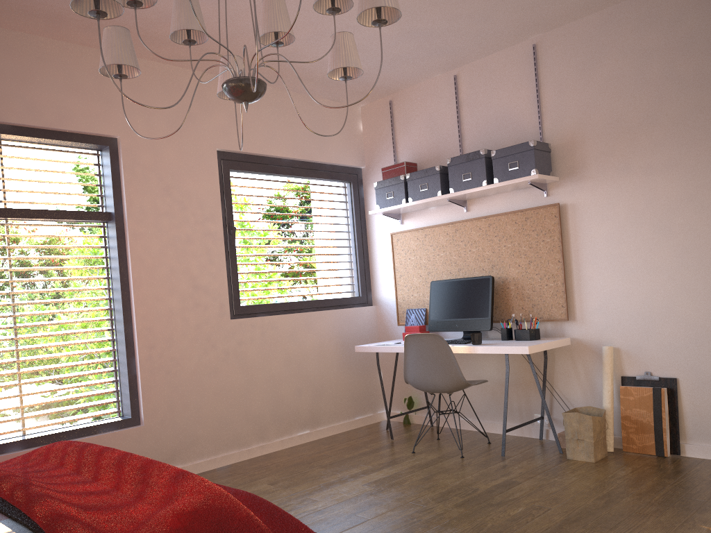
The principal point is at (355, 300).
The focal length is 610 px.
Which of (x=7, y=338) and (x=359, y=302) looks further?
(x=359, y=302)

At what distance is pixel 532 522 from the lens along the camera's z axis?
2974mm

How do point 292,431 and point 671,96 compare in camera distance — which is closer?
point 671,96

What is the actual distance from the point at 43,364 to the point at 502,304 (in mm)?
3207

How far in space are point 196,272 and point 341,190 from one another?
1.72 meters

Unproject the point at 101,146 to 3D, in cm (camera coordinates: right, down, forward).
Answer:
(-169, -102, 408)

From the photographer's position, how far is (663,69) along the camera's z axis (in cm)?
380

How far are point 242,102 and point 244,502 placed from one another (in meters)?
1.45

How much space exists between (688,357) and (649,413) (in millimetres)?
429

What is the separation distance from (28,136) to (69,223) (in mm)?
575

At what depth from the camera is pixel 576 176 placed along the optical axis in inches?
167

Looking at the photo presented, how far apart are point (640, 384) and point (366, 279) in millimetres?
2555

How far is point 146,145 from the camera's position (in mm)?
4228

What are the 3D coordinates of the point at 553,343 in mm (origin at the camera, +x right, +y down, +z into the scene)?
(1337, 289, 4147)

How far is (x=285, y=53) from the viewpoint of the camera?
4.35 metres

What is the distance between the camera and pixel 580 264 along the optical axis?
4.27 metres

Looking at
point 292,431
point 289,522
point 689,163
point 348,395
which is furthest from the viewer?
point 348,395

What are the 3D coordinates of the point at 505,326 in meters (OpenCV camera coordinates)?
(1.15, 0.20, 4.72)

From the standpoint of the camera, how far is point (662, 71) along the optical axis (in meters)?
3.81

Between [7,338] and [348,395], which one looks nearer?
[7,338]

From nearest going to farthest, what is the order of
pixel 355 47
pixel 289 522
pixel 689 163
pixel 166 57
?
pixel 289 522 → pixel 355 47 → pixel 689 163 → pixel 166 57

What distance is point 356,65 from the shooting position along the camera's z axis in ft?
8.72

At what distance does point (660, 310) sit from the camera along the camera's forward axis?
12.8 feet
